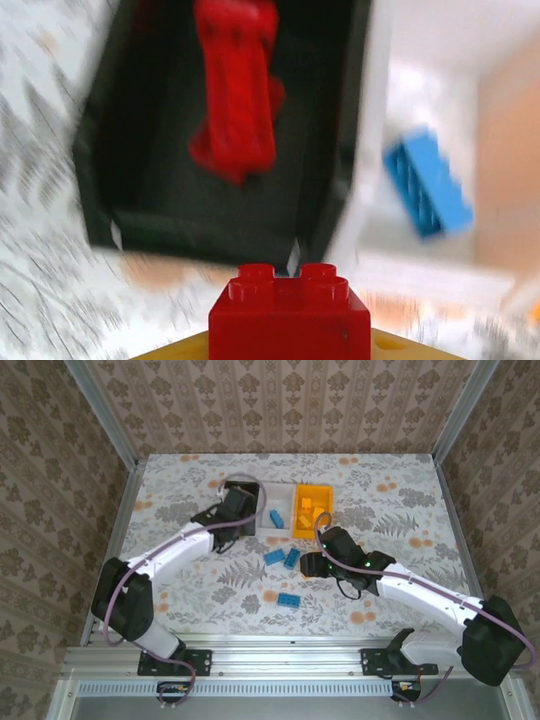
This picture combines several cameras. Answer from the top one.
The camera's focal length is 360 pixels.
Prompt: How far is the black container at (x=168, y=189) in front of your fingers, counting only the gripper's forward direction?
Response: Roughly 13.7 cm

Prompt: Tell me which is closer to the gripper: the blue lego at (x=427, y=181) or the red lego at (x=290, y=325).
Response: The red lego

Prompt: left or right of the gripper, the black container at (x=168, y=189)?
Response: Left

